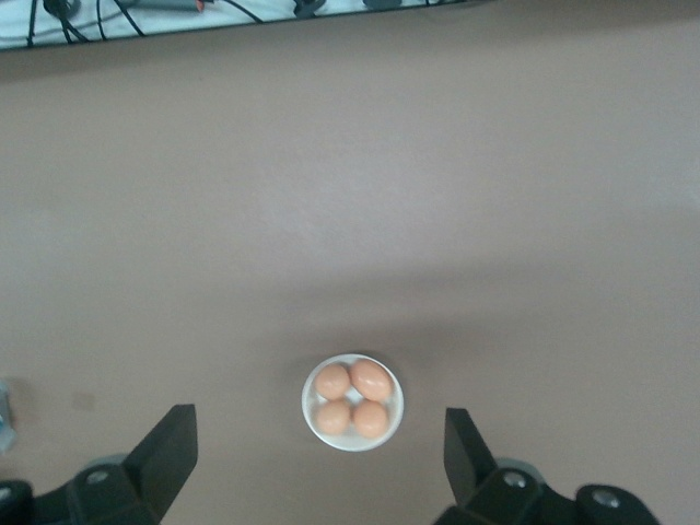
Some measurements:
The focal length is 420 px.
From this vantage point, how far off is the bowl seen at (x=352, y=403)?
About 0.536 m from the camera.
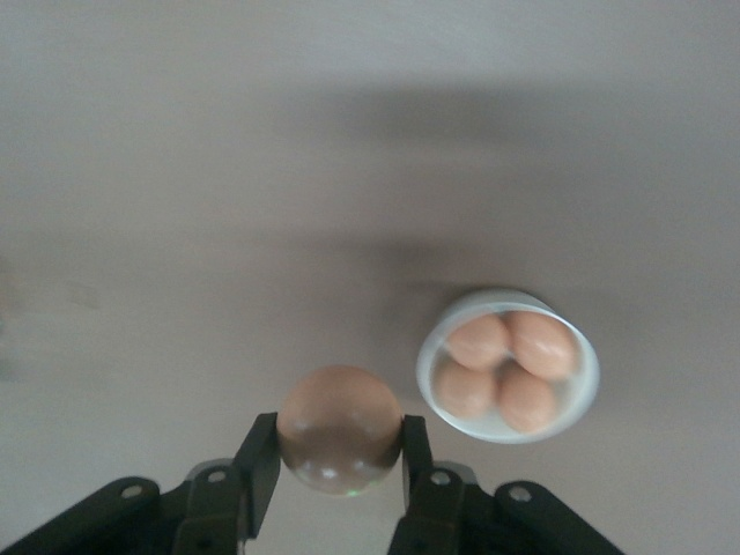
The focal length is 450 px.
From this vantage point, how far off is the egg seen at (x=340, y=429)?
About 0.137 m from the camera.
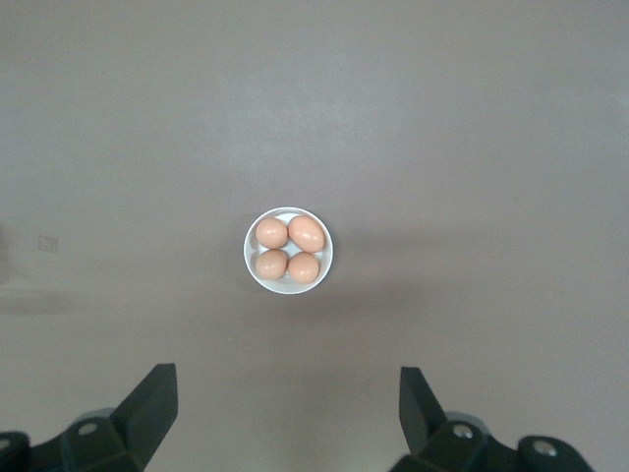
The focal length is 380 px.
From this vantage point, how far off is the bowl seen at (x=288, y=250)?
About 0.542 m from the camera.
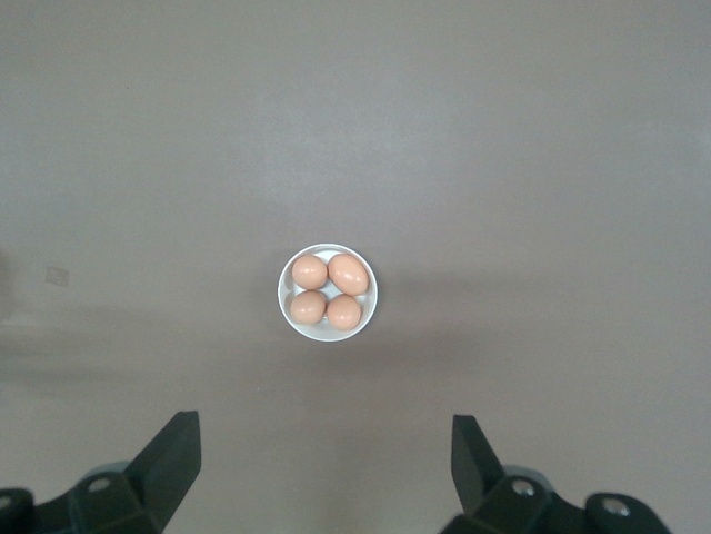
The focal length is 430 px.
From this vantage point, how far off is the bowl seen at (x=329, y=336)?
About 0.526 m from the camera.
